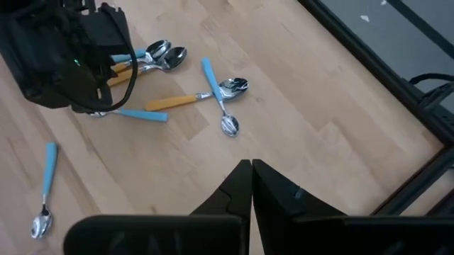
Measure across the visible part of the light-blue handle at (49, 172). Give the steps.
Physical span ≈ 8.7 cm
Endpoints: (47, 193), (52, 142)
Apparent span = √((52 − 47)² + (193 − 142)²) = 51 px
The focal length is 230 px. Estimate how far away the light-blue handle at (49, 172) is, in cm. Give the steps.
Distance from the camera = focal length × physical span ÷ apparent span = 230 × 8.7 ÷ 51 = 39.2 cm
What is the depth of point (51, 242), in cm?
37.1
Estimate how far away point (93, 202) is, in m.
0.384
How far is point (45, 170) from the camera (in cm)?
39.8
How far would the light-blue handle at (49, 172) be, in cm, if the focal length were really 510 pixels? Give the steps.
Distance from the camera = focal length × physical span ÷ apparent span = 510 × 8.7 ÷ 51 = 87.0 cm
